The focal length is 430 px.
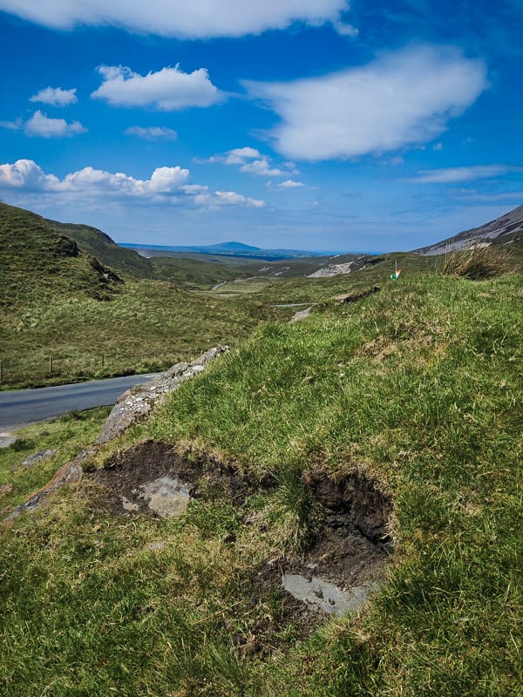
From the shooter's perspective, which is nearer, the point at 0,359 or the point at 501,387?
the point at 501,387

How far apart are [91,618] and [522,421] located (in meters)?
4.72

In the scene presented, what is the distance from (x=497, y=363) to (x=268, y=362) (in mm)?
3411

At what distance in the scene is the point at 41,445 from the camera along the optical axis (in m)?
18.3

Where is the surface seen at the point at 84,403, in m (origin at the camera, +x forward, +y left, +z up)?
(27.19, 11.23, -3.52)

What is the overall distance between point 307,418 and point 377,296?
13.8ft

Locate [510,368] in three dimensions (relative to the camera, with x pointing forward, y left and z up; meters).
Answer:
(5.19, -3.02, -0.25)

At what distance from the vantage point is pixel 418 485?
159 inches

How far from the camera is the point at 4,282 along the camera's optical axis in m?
63.9

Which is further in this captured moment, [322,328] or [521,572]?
[322,328]

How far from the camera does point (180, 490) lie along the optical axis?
5859 millimetres

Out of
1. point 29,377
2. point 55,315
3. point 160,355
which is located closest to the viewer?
point 29,377

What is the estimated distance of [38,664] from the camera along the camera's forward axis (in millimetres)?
3787

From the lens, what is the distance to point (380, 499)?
4.27 m

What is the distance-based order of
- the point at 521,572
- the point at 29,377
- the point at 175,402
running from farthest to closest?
1. the point at 29,377
2. the point at 175,402
3. the point at 521,572

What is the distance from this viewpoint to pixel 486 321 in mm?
6195

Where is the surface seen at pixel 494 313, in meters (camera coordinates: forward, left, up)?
(6.52, -3.55, 0.54)

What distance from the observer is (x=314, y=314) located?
33.6ft

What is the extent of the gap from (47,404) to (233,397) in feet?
82.0

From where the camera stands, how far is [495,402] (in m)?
4.71

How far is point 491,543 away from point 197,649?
254 cm

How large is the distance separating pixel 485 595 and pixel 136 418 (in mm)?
6792

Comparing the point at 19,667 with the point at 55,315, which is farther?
the point at 55,315
